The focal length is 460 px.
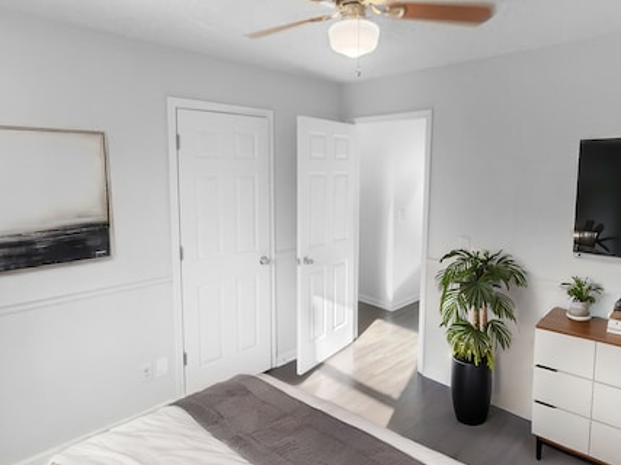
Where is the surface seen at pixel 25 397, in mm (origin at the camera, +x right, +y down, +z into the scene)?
(-1553, 907, 2546)

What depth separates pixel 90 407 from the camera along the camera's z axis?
281 cm

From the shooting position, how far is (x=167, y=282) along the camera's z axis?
3.12 m

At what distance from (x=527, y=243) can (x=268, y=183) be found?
195cm

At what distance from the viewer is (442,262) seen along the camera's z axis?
3.45m

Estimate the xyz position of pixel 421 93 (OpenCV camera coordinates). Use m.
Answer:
(0.85, -1.05, 3.47)

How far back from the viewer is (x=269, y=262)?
12.1 feet

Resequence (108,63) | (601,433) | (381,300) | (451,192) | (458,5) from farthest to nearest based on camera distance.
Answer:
1. (381,300)
2. (451,192)
3. (108,63)
4. (601,433)
5. (458,5)

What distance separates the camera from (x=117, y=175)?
2.83 metres

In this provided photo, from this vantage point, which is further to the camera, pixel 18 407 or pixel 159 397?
pixel 159 397

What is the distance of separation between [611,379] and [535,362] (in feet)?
1.25

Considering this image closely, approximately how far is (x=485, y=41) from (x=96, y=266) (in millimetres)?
2669

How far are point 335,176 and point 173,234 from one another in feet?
4.85

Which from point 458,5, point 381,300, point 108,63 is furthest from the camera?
point 381,300

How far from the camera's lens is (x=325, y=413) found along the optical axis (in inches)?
79.4

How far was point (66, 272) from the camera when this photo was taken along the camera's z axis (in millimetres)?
2661

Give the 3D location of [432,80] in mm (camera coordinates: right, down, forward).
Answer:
(913, -1122, 3381)

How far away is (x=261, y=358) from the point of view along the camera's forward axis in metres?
3.72

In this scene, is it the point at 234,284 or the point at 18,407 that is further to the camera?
the point at 234,284

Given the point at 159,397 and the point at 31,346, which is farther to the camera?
the point at 159,397

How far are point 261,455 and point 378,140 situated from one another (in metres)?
4.30

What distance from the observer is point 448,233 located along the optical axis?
3.38 m

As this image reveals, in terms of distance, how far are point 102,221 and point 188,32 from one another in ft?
3.94
